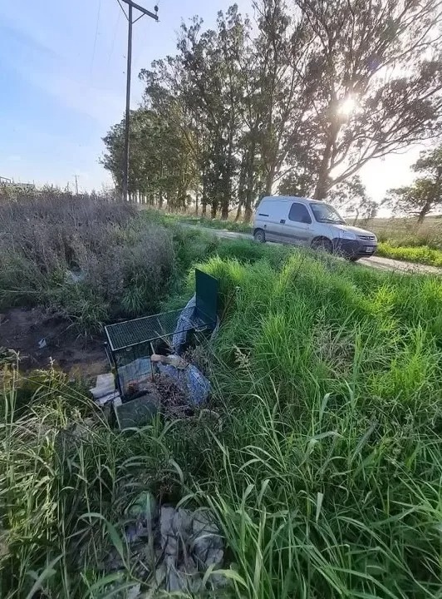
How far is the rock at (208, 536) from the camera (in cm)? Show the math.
Edge pixels: (198, 510), (206, 569)
Real size ≈ 25.6 cm
Size in the image = √((206 - 198)² + (569 - 510)²) = 60 px
Focal length ≈ 250 px
Distance = focal length · real size / size in the image = 250 · 25.6 / 60 = 106.7 cm
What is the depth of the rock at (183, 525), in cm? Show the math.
Edge pixels: (184, 508), (180, 536)
Real size ≈ 13.1 cm
Size in the image = √((184 - 180)² + (536 - 508)²) = 28 px
Distance = focal length · real size / size in the image = 250 · 13.1 / 28 = 117.0 cm
